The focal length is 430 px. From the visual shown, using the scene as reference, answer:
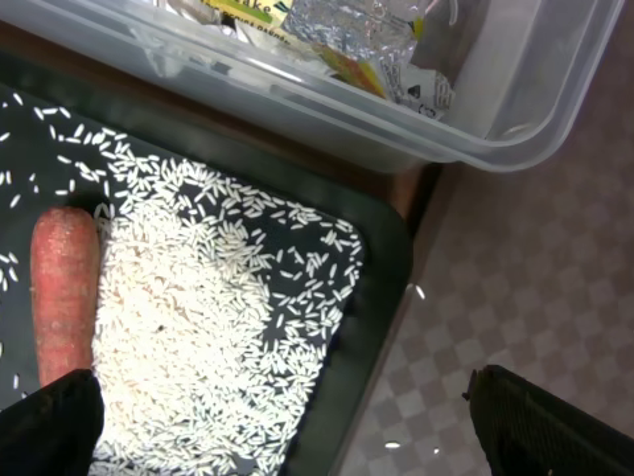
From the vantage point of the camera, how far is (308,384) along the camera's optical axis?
209mm

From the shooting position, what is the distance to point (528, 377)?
0.734 ft

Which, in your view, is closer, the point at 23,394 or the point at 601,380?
the point at 23,394

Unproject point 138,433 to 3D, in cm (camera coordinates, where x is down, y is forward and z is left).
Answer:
(9.3, 19.6, 8.5)

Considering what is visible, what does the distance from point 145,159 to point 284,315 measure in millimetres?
100

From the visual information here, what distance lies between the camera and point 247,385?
20.5 centimetres

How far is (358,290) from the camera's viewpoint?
212mm

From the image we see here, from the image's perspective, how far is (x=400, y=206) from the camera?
8.50 inches

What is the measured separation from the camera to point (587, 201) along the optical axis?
22.8 centimetres

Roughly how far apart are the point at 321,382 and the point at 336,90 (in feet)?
0.475

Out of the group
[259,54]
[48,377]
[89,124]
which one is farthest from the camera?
[89,124]

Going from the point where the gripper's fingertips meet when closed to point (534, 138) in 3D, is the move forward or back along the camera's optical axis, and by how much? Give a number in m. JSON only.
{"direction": "forward", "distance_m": 0.031}

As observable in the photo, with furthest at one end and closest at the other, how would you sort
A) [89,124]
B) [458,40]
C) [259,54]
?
[458,40]
[89,124]
[259,54]

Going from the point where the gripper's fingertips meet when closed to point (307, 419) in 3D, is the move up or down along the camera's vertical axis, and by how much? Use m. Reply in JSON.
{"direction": "down", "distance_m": 0.054}

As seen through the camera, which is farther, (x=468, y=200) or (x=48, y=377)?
(x=468, y=200)

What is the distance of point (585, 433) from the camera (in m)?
0.065

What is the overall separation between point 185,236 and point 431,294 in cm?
12.3

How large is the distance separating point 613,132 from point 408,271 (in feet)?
0.419

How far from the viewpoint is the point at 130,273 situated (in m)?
0.192

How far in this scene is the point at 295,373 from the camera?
208 millimetres

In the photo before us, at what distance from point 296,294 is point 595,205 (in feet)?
0.520

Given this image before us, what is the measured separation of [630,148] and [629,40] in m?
0.055

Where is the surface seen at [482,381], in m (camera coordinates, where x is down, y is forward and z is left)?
(0.029, 0.091, -0.034)

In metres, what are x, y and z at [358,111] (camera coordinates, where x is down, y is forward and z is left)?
(-0.034, 0.118, -0.011)

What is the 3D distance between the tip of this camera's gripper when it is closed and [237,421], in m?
0.126

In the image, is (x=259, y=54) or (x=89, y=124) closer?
(x=259, y=54)

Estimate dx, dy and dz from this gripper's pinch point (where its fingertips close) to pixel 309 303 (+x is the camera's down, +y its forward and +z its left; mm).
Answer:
(-2, 114, -5)
